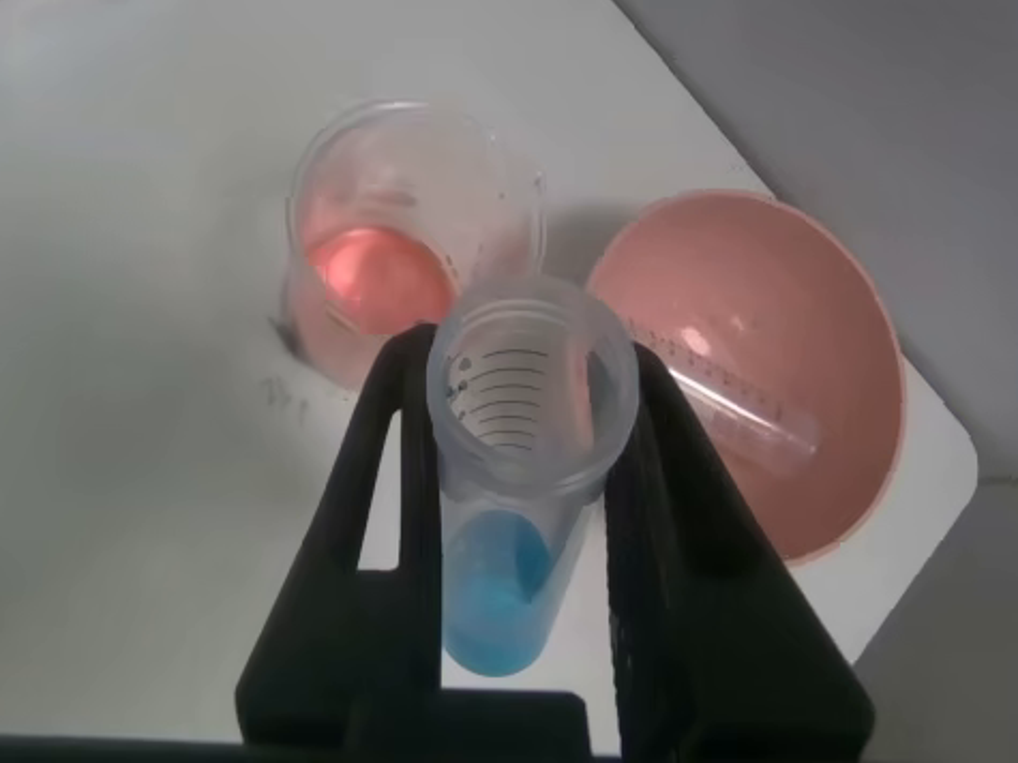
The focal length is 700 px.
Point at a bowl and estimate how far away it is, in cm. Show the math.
Pixel: (731, 279)
Edge pixels: (668, 199), (880, 493)
Span in the image = √((880 − 668)² + (493 − 199)²) = 362 px
Real span ≈ 14.5 cm
Depth = focal length × real span ÷ span in the image = 700 × 14.5 ÷ 362 = 28.0 cm
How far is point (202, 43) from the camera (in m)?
0.31
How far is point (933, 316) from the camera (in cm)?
35.5
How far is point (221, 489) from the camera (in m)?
0.28
